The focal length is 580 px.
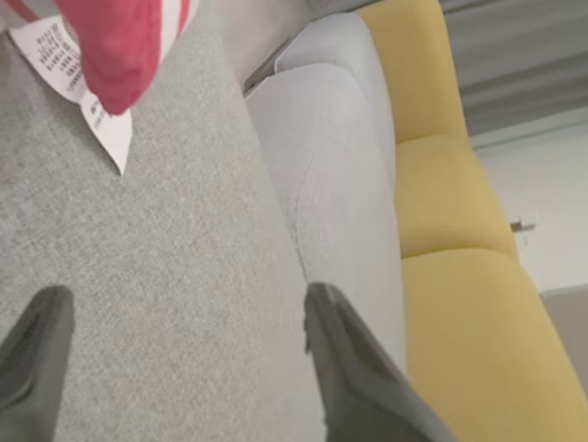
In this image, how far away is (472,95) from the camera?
3.740 meters

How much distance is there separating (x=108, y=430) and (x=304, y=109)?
993 millimetres

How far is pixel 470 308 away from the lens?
1479mm

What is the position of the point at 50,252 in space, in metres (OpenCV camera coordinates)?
(-0.068, 0.009, 0.154)

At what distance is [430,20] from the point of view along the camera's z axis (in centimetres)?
279.7

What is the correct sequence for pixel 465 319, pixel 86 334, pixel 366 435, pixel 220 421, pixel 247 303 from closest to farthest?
pixel 366 435, pixel 86 334, pixel 220 421, pixel 247 303, pixel 465 319

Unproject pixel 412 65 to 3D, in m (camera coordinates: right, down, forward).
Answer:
(0.524, -0.703, 2.833)

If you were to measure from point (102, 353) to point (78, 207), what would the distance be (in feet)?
0.148

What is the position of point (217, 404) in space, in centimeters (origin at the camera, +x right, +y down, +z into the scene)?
(-3.0, 7.3, 22.6)

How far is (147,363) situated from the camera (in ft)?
0.611

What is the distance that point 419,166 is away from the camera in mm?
2513

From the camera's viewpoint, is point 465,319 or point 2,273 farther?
point 465,319

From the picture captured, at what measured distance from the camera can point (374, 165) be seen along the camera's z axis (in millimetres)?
1284

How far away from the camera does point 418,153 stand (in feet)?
8.801

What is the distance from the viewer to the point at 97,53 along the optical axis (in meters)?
0.132

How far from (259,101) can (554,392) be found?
0.807 m

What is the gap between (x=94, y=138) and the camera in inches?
7.34

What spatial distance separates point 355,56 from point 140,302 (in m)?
1.812

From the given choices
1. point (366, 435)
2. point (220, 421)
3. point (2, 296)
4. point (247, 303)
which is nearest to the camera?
point (366, 435)

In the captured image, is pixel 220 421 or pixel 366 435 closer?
pixel 366 435

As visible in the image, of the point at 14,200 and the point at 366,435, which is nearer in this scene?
the point at 366,435

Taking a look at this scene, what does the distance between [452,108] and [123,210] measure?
9.390ft

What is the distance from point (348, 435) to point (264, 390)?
204mm
